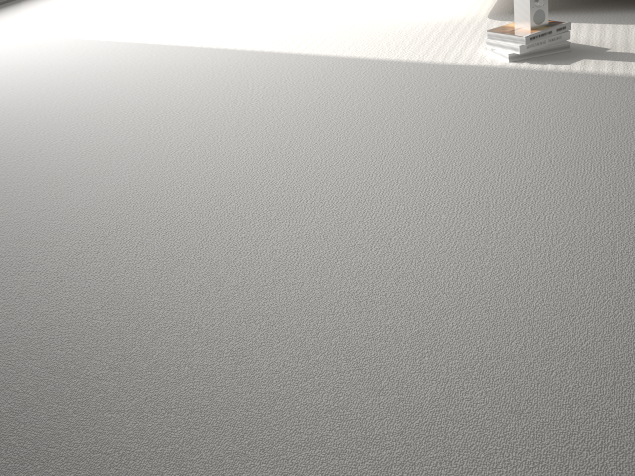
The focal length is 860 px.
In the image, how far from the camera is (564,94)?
271cm

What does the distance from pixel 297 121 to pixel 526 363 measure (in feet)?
4.78

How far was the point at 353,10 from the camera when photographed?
4247 millimetres

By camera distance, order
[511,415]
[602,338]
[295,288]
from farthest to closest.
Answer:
[295,288], [602,338], [511,415]

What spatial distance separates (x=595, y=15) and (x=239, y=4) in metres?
1.99

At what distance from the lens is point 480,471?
126cm

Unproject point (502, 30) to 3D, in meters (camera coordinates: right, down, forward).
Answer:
(0.70, -0.77, 3.16)

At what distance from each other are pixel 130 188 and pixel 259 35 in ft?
5.78

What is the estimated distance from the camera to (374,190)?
7.17 ft

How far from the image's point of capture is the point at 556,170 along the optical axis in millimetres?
2172

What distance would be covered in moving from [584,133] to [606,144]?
4.0 inches

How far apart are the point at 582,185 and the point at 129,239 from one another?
1.10 metres

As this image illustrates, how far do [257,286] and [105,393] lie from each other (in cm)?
40

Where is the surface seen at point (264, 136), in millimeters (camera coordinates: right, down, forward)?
(-164, -312, 2649)

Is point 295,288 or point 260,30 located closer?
point 295,288

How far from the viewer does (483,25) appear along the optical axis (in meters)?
3.67

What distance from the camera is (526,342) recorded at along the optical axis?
152 centimetres

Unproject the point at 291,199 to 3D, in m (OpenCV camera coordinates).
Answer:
(-0.06, -0.10, 2.19)

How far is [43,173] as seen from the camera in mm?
2557

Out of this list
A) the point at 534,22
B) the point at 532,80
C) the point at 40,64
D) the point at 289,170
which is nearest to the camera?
the point at 289,170

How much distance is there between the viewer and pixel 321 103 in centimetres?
289

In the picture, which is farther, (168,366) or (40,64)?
(40,64)

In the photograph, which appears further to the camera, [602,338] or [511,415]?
[602,338]
